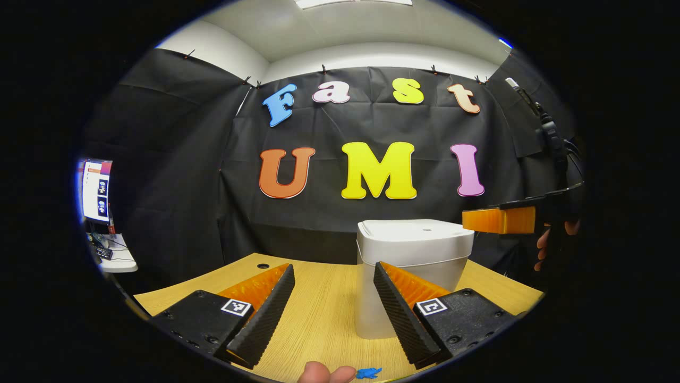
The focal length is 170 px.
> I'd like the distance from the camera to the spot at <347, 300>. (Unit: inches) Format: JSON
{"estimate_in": 16}
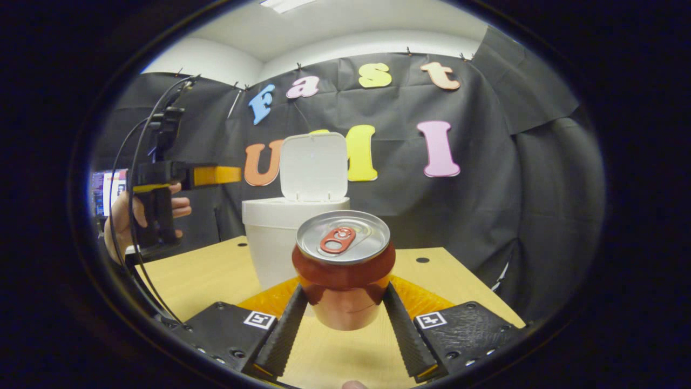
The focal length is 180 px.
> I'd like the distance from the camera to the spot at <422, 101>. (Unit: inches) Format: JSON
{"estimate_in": 26}
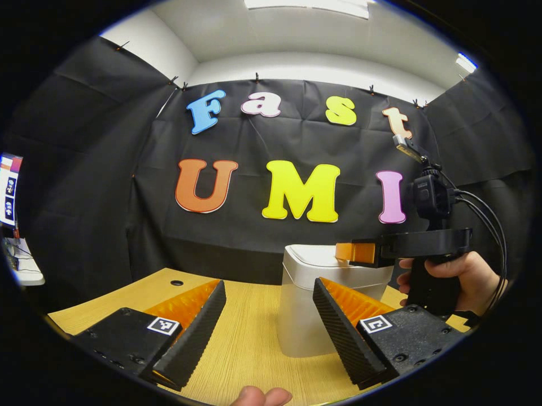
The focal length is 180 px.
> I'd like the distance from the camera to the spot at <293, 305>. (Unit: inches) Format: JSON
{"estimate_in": 10}
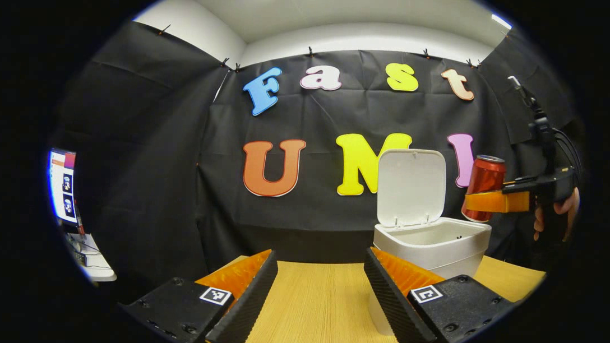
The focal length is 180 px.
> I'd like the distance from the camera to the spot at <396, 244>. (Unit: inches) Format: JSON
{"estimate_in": 9}
